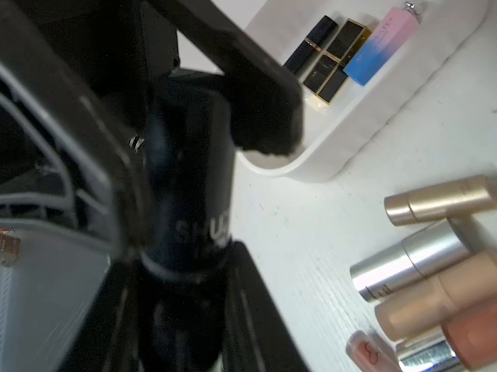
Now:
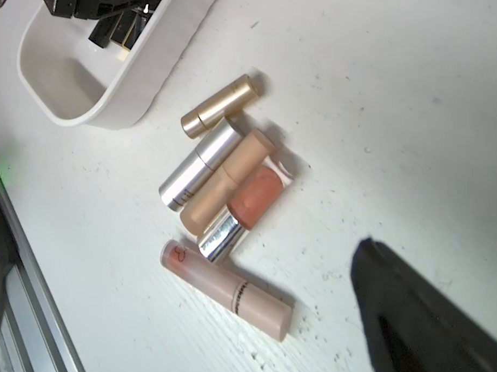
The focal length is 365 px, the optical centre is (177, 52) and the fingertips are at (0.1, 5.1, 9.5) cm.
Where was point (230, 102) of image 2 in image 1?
[457, 202]
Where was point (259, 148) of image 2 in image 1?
out of view
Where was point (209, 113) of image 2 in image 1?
[423, 205]
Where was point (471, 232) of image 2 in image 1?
out of view
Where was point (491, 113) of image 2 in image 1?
out of view
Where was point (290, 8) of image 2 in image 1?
out of view
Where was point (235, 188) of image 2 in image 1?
[455, 312]
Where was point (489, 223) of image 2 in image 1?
out of view
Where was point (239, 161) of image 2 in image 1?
[464, 280]
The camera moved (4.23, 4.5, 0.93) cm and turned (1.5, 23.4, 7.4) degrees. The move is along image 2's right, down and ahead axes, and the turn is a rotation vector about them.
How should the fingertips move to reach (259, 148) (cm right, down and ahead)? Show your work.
Same point in image 1: out of view, so can't triangulate
Depth by eye ≈ 24.9 cm
Right of the camera ≈ 5.6 cm
Down from the camera ≈ 6.1 cm
From the fingertips = (right, down, depth) − fingertips = (5.6, 6.1, 24.9) − (0.1, 5.1, 9.5) = (5.5, 1.0, 15.4) cm
Would the fingertips close on that exact spot? no
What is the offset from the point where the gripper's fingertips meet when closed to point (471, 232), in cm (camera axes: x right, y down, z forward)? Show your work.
Same point in image 1: out of view, so can't triangulate
Depth by eye ≈ 19.0 cm
Right of the camera ≈ 15.3 cm
Down from the camera ≈ 8.8 cm
From the fingertips = (right, down, depth) − fingertips = (15.3, 8.8, 19.0) − (0.1, 5.1, 9.5) = (15.2, 3.7, 9.5) cm
Would the fingertips close on that exact spot? no
